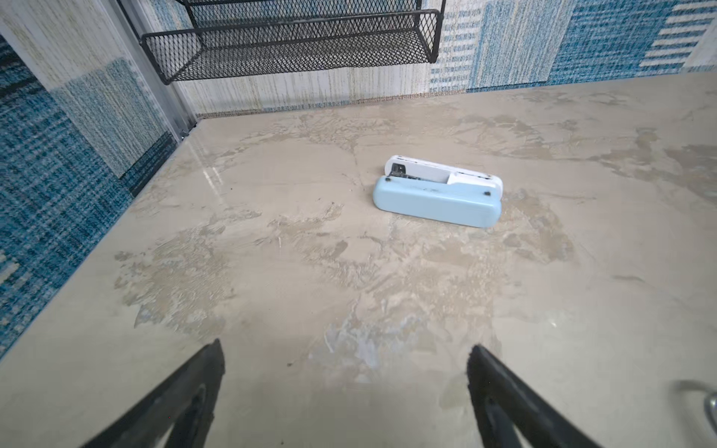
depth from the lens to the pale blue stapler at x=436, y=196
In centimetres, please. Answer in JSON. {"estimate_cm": 20.7}
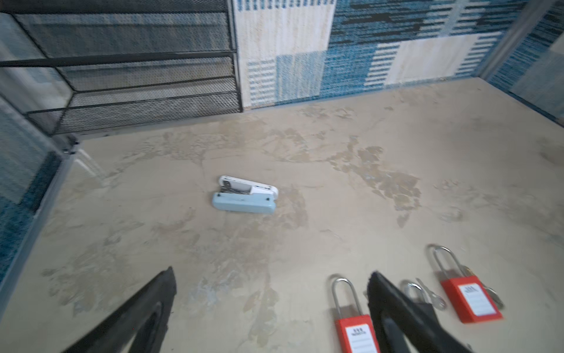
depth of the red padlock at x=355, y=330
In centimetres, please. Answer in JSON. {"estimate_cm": 22.6}
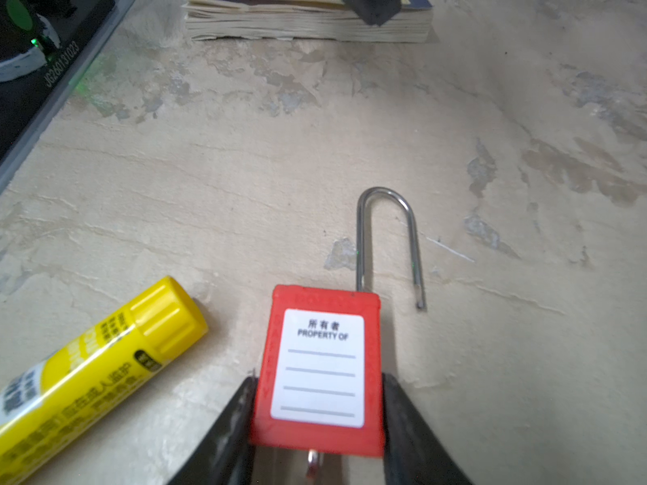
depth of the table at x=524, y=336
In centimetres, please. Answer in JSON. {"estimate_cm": 11.1}
